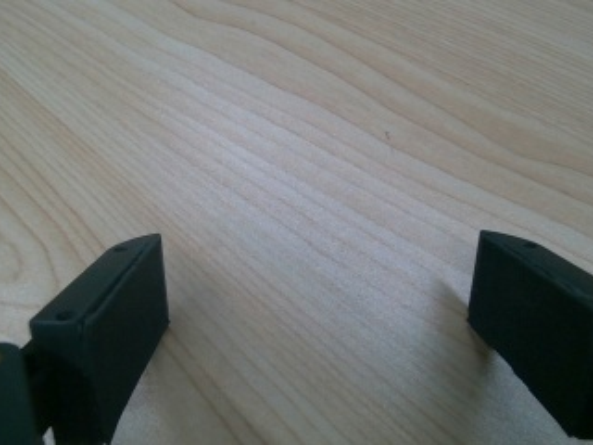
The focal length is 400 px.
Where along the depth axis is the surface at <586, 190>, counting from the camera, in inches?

I'd say 5.0 in.

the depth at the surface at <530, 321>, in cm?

Maybe 7.3 cm.

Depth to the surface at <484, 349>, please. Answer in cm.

Maybe 10.2 cm.

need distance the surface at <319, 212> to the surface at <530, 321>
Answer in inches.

About 2.4 in.

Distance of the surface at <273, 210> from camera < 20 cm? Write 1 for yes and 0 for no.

1

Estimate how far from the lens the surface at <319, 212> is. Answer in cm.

It's roughly 12.0 cm from the lens.

